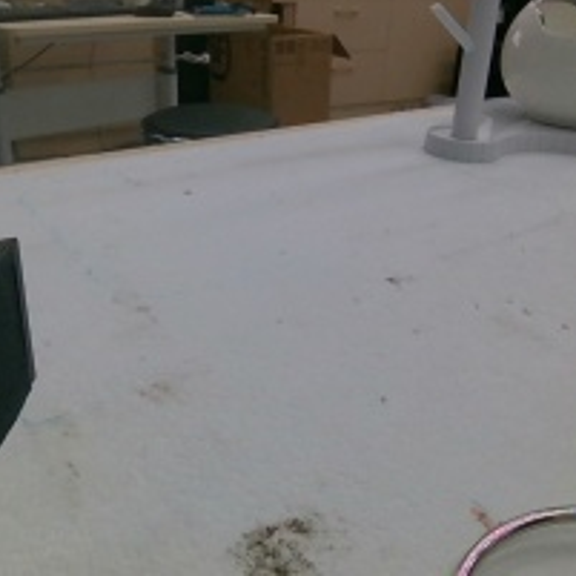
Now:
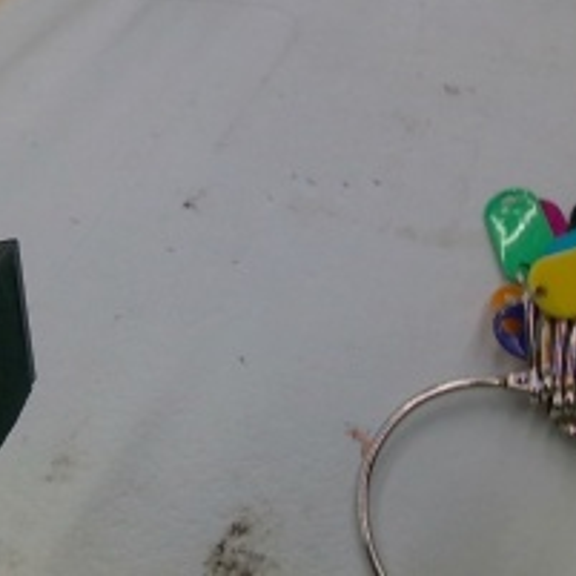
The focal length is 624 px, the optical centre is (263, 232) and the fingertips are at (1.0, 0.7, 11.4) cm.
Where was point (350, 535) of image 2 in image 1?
out of view
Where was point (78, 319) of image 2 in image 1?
[242, 308]
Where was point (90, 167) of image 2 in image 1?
[316, 229]
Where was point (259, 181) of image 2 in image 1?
[471, 291]
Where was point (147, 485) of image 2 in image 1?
[228, 443]
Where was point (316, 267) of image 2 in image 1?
[501, 369]
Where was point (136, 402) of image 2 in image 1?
[256, 381]
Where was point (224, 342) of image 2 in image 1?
[373, 380]
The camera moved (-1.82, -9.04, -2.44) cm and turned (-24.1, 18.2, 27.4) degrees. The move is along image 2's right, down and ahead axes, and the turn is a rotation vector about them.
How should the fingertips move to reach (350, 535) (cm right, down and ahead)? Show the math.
In image 1: out of view, so can't triangulate
Depth ~ 19.6 cm
Right of the camera = (x - centre x) * depth / focal length = (350 - 263) * 19.6 / 624 = 2.7 cm
Down from the camera = (y - centre y) * depth / focal length = (535 - 232) * 19.6 / 624 = 9.5 cm
Offset = (right, down, depth) - fingertips = (2.7, 9.5, 19.6) - (1.0, 0.7, 11.4) = (1.7, 8.8, 8.2) cm
Between the fingers? no
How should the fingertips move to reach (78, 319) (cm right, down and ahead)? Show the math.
In image 1: (242, 308)
Lens distortion: small
Corrected for the turn = (242, 308) rotated by (24.1, -18.2, -27.4) degrees = (11, 97)
Parallax in y = 97 - 319 = -222 px
Pixels from centre = 97 - 232 = -135 px
Depth = (focal length * move down - pixels from centre * move ahead) / parallax = (624 * (-9.04) - (-135) * (-2.44)) / (-222) = (-5640.96 - 329.4) / (-222) = -5970.36 / (-222) = 26.9 cm
Right of the camera = (x - centre x) * depth / focal length = (78 - 263) * 26.9 / 624 = -8.0 cm
Down from the camera = (y - centre y) * depth / focal length = (319 - 232) * 26.9 / 624 = 3.8 cm
Offset = (right, down, depth) - fingertips = (-8.0, 3.8, 26.9) - (1.0, 0.7, 11.4) = (-9.0, 3.1, 15.5) cm
Between the fingers? no
